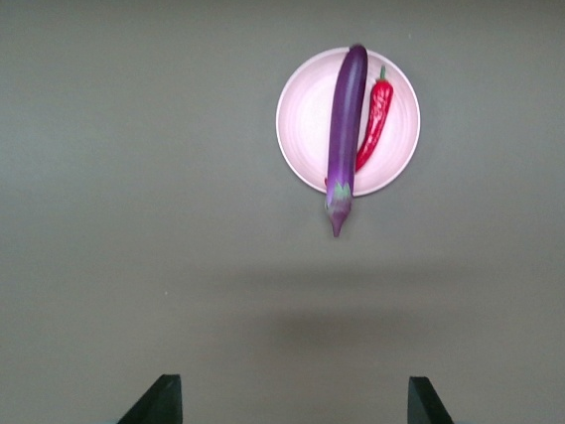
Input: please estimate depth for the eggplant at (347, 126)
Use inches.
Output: 19.3 inches
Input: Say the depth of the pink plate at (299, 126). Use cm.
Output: 54.8 centimetres
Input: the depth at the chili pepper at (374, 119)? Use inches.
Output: 20.5 inches
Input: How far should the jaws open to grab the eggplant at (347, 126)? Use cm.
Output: 3.6 centimetres
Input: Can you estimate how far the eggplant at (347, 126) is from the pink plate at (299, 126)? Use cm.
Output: 8.8 centimetres
